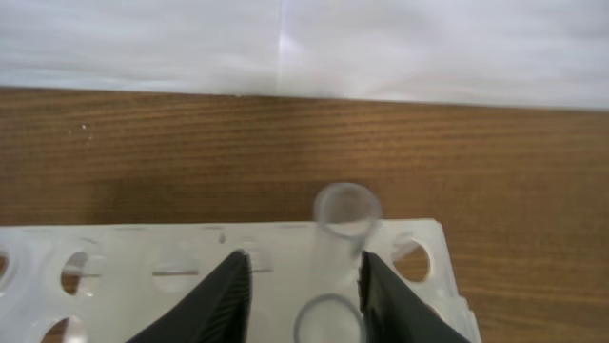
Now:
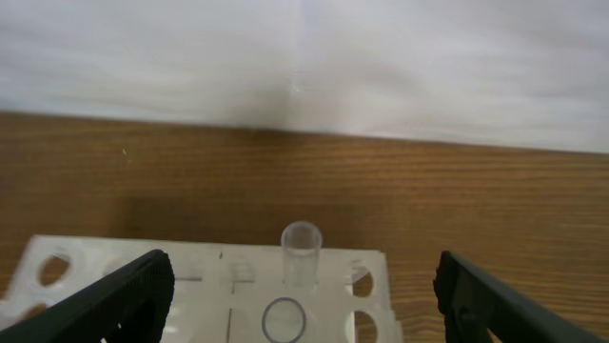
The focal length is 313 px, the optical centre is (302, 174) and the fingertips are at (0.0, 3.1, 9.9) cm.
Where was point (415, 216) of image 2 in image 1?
[434, 190]
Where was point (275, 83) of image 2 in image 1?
[261, 33]
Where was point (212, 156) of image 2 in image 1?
[190, 128]
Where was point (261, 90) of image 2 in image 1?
[244, 43]
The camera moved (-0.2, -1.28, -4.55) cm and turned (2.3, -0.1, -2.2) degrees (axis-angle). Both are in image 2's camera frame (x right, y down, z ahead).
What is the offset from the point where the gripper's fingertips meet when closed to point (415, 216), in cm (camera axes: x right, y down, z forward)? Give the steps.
Match in image 1: (434, 190)
Lens distortion: small
With the camera's turn undone = (434, 190) rotated by (-2.3, 0.1, 2.2) degrees = (434, 208)
Shift in x = 434 − 415 = 19 px
Pixels from centre = 434 − 302 = 132 px
Depth = (focal length × move right − pixels from centre × move ahead) / shift = (313 × (-0.2) − 132 × (-4.55)) / 19 = (-62.6 − (-600.6)) / 19 = 538 / 19 = 28.3 cm
Right of the camera = (x − centre x) × depth / focal length = (415 − 302) × 28.3 / 313 = 10.2 cm
Down from the camera = (y − centre y) × depth / focal length = (216 − 174) × 28.3 / 313 = 3.8 cm
From the fingertips = (right, down, depth) − fingertips = (10.2, 3.8, 28.3) − (0.0, 3.1, 9.9) = (10.2, 0.7, 18.4) cm
Would closing now pinch that exact spot? no
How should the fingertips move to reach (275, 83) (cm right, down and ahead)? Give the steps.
Match in image 1: (261, 33)
Lens distortion: small
With the camera's turn undone = (261, 33) rotated by (-2.3, 0.1, 2.2) degrees = (267, 46)
Shift in y = 46 − 83 = -37 px
Pixels from centre = 46 − 174 = -128 px
Depth = (focal length × move down − pixels from centre × move ahead) / shift = (313 × (-1.28) − (-128) × (-4.55)) / (-37) = (-400.64 − 582.4) / (-37) = -983.04 / (-37) = 26.6 cm
Right of the camera = (x − centre x) × depth / focal length = (275 − 302) × 26.6 / 313 = -2.3 cm
Down from the camera = (y − centre y) × depth / focal length = (83 − 174) × 26.6 / 313 = -7.7 cm
From the fingertips = (right, down, depth) − fingertips = (-2.3, -7.7, 26.6) − (0.0, 3.1, 9.9) = (-2.3, -10.8, 16.7) cm
Would closing now pinch that exact spot? no
